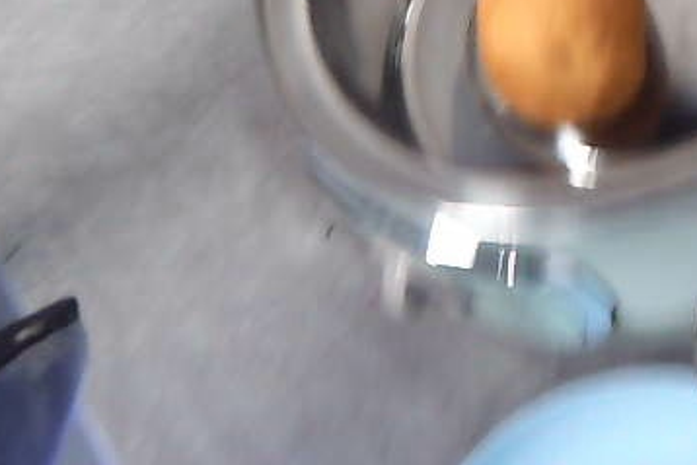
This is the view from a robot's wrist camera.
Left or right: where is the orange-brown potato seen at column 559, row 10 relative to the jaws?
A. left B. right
B
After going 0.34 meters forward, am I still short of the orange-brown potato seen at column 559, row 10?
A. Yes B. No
B
